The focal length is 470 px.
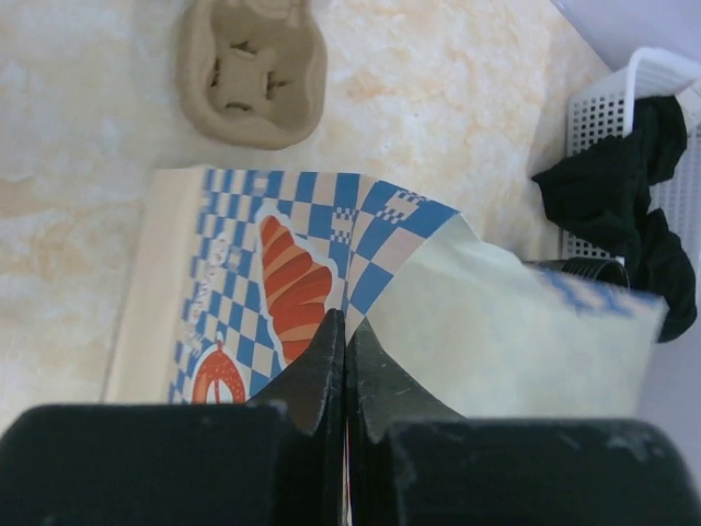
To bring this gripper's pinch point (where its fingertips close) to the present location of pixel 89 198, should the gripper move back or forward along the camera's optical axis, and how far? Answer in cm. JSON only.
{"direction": "forward", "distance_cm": 19.5}

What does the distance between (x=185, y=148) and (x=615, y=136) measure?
1.612 feet

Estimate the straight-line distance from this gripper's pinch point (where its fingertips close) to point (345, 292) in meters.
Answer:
0.010

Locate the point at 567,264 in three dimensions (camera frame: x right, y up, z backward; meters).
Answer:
(0.245, -0.002, -0.534)

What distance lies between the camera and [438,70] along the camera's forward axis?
52.4 cm

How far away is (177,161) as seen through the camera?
0.377 meters

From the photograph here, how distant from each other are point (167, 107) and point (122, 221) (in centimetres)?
9.6

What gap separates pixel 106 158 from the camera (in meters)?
0.348

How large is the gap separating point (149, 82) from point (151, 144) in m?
0.046

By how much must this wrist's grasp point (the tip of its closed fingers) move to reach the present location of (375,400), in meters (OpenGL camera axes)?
(0.006, -0.004, 0.069)

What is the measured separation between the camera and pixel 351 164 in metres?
0.470

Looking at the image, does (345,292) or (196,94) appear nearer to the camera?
(345,292)

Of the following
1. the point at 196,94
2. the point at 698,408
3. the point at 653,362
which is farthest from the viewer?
the point at 653,362

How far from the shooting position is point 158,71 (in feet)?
1.187

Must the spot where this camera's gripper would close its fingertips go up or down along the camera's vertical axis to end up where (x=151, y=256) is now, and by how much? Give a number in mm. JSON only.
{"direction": "up", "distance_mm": 24}

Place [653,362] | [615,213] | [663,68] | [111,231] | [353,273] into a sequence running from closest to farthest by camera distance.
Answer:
1. [353,273]
2. [111,231]
3. [615,213]
4. [663,68]
5. [653,362]

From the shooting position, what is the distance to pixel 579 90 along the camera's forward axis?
679 millimetres

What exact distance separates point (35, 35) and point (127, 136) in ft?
0.275

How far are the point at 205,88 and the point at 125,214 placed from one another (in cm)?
11.8

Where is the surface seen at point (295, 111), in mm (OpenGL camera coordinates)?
(-43, 119, -370)

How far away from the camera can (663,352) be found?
0.745 m

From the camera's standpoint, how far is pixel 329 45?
443mm

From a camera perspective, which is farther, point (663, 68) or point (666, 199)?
point (666, 199)

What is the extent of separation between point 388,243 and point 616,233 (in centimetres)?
51.7

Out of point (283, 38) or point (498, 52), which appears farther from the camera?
point (498, 52)

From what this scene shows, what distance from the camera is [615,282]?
1.762 feet

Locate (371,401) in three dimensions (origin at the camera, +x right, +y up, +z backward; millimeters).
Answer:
(4, -23, -79)
